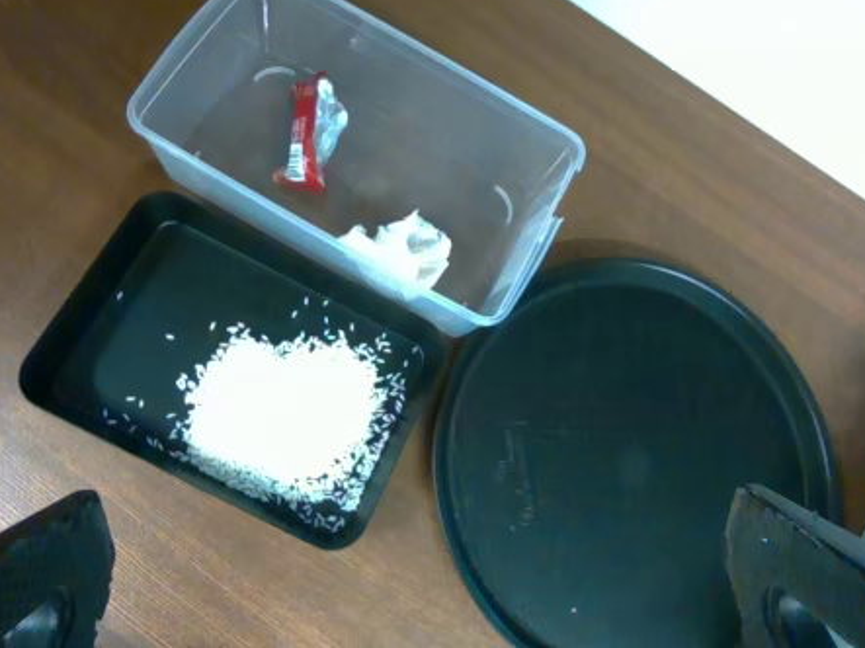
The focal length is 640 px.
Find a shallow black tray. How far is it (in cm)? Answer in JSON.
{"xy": [190, 270], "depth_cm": 52.3}
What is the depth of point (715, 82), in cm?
68.1
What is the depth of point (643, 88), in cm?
67.8
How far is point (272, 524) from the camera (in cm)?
46.9
